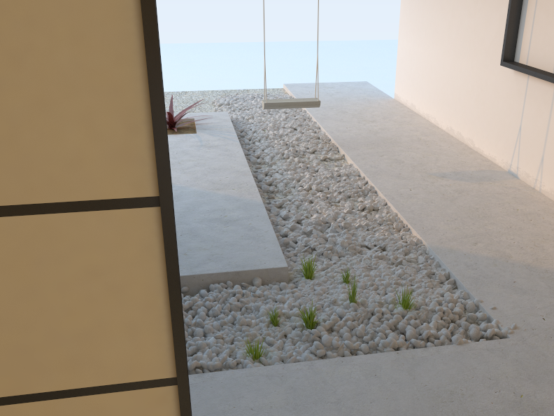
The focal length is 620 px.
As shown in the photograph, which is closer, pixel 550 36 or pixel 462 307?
pixel 462 307

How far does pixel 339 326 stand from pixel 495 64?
9.65ft

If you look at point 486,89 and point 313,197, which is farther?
point 486,89

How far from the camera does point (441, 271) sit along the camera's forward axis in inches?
125

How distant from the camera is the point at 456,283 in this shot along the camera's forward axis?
3.05 meters

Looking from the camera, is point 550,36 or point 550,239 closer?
point 550,239

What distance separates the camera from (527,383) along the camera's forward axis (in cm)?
226

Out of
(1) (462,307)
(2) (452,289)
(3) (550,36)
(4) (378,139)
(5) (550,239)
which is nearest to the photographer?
(1) (462,307)

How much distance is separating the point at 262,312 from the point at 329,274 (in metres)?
0.50

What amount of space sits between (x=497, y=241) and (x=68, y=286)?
3070mm

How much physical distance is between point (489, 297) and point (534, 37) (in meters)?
2.12

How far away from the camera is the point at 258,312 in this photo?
2.80 m

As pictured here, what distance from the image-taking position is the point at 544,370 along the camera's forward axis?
7.66ft

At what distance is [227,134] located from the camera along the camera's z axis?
5.36m

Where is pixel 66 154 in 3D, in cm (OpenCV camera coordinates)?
(-23, -6, 70)

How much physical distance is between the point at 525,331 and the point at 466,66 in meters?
3.13

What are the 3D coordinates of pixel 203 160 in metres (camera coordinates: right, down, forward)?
(-0.55, -0.36, 4.68)

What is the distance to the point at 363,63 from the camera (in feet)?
44.7

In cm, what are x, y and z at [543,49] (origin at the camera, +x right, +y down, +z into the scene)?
(174, -103, 402)

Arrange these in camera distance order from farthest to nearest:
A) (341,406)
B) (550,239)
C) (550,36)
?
(550,36) > (550,239) > (341,406)

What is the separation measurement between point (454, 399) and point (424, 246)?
4.45ft

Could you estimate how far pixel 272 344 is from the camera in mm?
2590

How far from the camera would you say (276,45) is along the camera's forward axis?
16.2m
